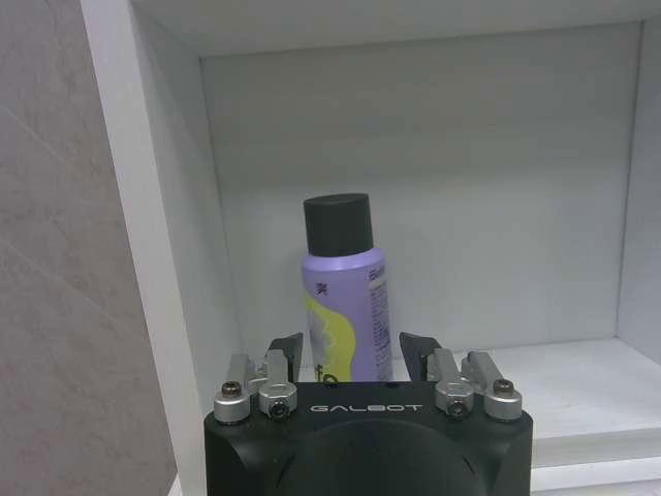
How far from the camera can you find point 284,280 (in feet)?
0.877

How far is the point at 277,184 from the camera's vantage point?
0.255 meters

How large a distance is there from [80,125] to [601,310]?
0.364 meters

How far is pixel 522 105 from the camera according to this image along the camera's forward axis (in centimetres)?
24.8

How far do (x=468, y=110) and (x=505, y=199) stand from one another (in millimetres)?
62

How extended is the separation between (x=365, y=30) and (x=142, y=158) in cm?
12.9

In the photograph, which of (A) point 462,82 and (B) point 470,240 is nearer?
(A) point 462,82

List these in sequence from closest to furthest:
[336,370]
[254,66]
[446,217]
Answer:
1. [336,370]
2. [254,66]
3. [446,217]

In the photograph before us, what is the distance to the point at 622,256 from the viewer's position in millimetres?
269

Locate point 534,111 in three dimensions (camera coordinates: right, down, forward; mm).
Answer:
(125, -88, 249)

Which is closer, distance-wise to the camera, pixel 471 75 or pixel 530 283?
pixel 471 75

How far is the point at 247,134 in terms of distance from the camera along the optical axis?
248 millimetres

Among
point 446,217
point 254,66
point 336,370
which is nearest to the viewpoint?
point 336,370

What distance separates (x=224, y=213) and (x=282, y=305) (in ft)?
0.232

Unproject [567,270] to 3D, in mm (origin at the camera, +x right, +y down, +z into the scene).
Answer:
(158, 11, 271)

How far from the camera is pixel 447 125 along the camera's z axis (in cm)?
25.0

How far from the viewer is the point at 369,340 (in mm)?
207

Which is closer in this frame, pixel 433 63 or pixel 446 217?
pixel 433 63

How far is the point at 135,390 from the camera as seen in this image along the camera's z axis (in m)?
0.291

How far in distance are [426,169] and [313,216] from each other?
0.094 meters

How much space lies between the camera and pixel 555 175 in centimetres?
25.8

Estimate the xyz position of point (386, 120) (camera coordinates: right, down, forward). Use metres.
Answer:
(0.034, -0.082, 0.249)

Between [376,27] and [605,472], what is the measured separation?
250mm
